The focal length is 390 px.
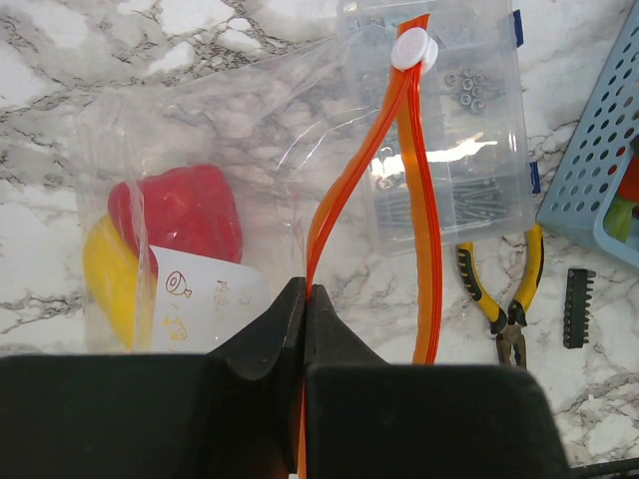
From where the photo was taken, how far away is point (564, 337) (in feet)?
1.236

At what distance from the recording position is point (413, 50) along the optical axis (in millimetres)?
141

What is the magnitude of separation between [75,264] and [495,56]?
0.379m

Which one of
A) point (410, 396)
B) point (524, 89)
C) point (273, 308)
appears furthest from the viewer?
point (524, 89)

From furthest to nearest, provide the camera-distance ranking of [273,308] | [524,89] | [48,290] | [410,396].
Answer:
[524,89]
[48,290]
[273,308]
[410,396]

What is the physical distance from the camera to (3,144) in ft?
1.003

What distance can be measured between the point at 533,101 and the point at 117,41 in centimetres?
35.9

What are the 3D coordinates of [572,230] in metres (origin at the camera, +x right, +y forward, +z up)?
(0.203, 0.314, 0.012)

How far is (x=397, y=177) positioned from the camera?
33.9cm

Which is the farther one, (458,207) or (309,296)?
(458,207)

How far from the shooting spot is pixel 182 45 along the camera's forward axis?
31.4 centimetres

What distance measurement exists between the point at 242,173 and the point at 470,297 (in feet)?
0.772

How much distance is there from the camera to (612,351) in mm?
386

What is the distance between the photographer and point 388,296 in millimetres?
354

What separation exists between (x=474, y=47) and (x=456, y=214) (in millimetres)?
132

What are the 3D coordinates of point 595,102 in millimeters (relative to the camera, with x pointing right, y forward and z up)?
(242, 342, 126)

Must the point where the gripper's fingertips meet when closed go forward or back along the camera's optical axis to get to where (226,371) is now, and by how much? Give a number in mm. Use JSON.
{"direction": "back", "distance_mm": 110}

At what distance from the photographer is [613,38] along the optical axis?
35.4cm

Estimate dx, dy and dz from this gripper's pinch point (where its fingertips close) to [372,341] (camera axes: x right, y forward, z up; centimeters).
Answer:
(5.3, 20.7, -7.0)

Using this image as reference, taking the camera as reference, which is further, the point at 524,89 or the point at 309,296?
the point at 524,89

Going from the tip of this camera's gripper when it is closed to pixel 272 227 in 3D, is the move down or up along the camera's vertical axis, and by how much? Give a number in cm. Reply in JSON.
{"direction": "up", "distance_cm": 3.4}

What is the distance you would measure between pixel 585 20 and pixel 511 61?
0.116 m

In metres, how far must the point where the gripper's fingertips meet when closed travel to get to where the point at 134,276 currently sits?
0.178

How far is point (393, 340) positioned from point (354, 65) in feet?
0.798

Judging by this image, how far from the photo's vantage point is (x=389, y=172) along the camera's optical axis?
338mm

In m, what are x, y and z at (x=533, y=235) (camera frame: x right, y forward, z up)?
(0.190, 0.349, 0.008)
